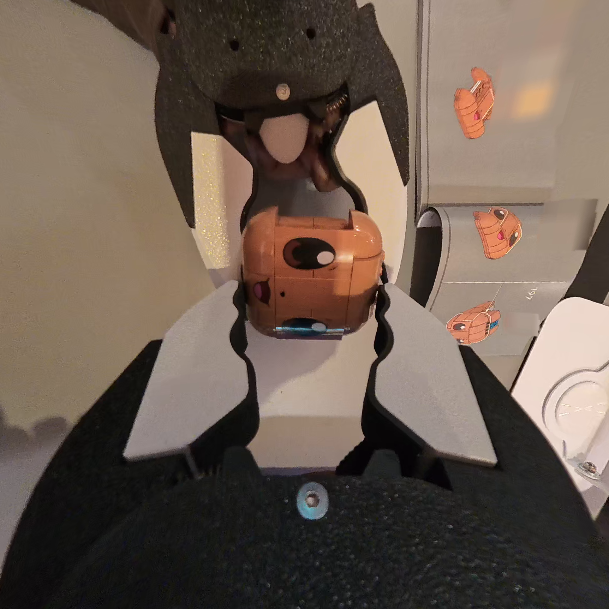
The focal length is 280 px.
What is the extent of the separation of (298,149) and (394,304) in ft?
0.333

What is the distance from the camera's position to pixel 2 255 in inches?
9.39

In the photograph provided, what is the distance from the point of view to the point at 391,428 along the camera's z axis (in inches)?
2.68

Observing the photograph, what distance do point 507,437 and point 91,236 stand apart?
29.7 centimetres

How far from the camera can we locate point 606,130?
0.253 m

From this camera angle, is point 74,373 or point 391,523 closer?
point 391,523

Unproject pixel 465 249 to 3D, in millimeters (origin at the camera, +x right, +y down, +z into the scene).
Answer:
(126, -43, 217)

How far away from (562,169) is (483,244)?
136 millimetres

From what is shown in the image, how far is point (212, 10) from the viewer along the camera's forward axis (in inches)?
4.18

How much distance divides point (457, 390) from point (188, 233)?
23.6cm

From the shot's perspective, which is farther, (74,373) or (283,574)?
(74,373)

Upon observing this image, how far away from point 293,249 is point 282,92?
0.216 feet

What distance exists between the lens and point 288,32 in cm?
11.1

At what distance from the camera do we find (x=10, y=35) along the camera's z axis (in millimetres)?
207

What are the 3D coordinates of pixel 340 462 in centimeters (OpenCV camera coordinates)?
(4.0, 17.1, 31.0)

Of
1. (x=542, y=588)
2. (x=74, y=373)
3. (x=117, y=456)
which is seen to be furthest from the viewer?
(x=74, y=373)

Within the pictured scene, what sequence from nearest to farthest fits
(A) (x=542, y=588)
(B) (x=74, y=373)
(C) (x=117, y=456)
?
(A) (x=542, y=588) → (C) (x=117, y=456) → (B) (x=74, y=373)

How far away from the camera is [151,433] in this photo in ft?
0.213

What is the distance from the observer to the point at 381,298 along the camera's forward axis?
0.119m

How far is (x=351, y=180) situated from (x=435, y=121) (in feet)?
0.544

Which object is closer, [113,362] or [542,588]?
[542,588]

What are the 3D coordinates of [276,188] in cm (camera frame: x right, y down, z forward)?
(-2.3, -10.0, 24.3)

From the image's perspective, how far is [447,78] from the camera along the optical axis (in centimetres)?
23.1
